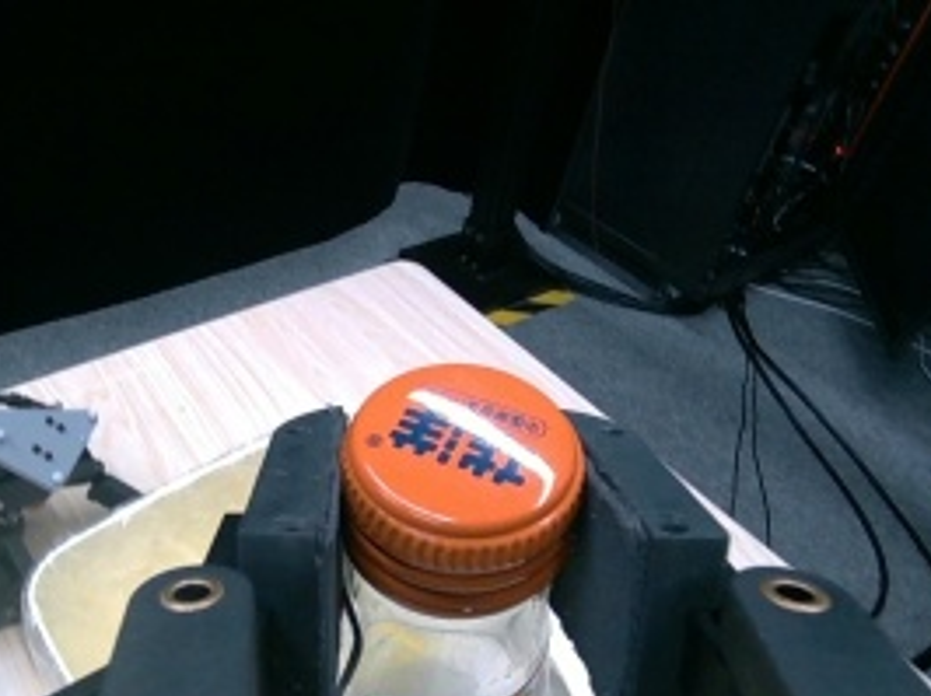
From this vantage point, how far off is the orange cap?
0.088 metres

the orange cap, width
0.026 metres

